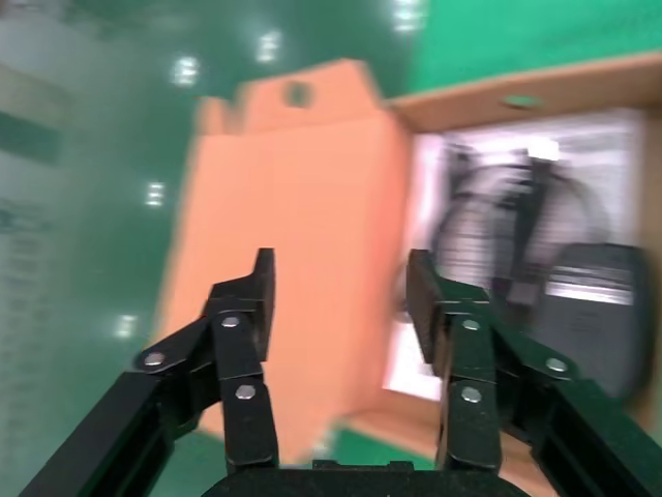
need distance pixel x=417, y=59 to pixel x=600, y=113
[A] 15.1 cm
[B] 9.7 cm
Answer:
A
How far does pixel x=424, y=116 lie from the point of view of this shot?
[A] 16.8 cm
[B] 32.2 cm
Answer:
B
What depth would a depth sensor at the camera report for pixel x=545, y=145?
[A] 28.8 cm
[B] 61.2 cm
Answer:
A
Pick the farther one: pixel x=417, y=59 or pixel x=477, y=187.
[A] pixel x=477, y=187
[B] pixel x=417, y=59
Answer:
B
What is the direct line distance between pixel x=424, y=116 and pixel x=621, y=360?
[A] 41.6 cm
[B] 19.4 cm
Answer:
B
